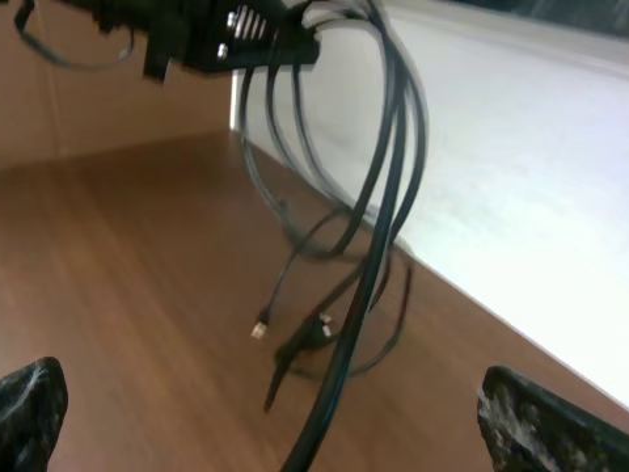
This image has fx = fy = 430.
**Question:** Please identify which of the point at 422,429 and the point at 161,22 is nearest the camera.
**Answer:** the point at 161,22

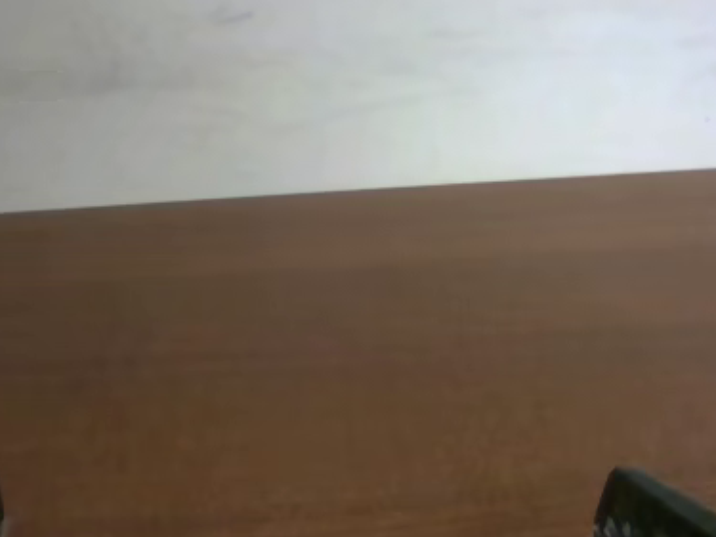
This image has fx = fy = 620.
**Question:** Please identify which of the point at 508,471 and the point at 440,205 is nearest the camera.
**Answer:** the point at 508,471

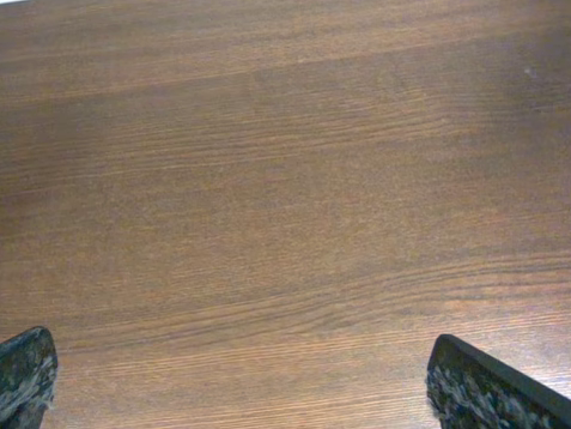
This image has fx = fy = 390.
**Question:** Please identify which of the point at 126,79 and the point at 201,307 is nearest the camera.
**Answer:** the point at 201,307

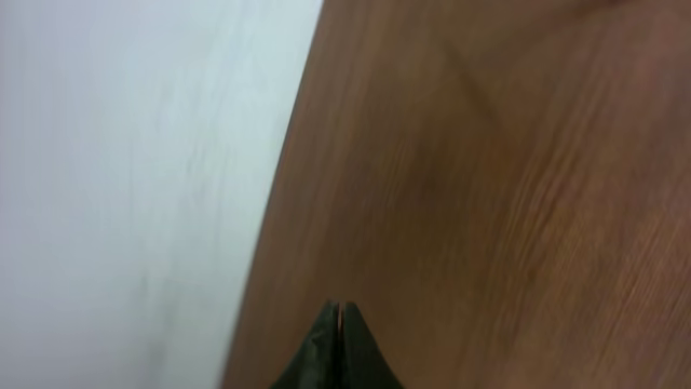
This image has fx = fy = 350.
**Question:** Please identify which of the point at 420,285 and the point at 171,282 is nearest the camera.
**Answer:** the point at 420,285

